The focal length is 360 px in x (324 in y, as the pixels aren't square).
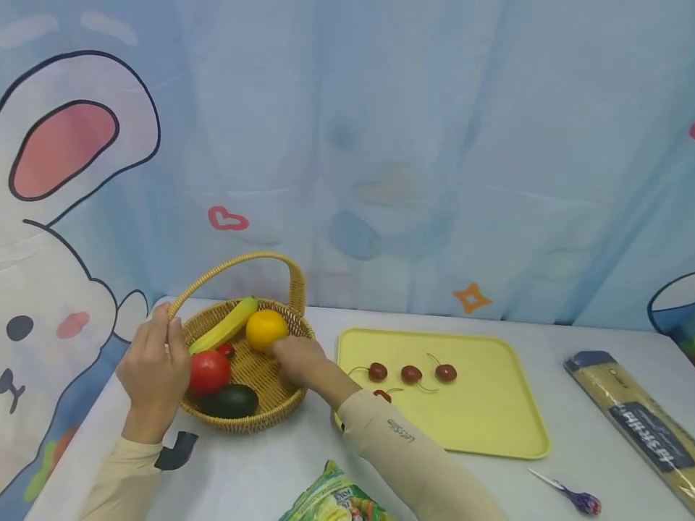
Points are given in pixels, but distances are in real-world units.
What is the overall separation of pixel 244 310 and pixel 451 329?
0.40 meters

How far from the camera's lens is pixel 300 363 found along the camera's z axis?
50.1cm

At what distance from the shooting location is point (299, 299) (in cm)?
60.9

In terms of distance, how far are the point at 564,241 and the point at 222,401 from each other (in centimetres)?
57.4

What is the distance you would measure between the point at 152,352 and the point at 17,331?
0.802ft

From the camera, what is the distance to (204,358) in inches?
21.99

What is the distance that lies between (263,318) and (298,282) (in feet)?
0.35

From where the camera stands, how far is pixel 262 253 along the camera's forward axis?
471 millimetres

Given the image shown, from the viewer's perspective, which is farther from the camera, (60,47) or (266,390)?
(266,390)

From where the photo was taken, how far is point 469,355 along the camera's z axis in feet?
2.24

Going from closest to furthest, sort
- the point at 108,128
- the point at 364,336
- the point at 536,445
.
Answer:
the point at 108,128
the point at 536,445
the point at 364,336

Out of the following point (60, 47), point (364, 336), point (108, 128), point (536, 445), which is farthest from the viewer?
point (364, 336)

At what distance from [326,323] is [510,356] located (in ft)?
1.10

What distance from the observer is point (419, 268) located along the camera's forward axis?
668 mm

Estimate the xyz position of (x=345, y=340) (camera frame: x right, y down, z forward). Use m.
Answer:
(-0.006, 0.170, 0.690)

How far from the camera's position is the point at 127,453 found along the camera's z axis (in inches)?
13.67

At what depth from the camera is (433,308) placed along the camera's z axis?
75.8 cm

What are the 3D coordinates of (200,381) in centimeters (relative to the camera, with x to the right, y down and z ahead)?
(-23.1, 21.3, 53.2)

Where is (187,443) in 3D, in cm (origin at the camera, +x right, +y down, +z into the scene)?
(-19.6, 25.2, 41.3)

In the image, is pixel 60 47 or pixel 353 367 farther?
pixel 353 367

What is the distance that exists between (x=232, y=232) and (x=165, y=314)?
0.25 m

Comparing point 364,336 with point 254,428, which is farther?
point 364,336

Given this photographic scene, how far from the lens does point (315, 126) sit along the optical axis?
492mm
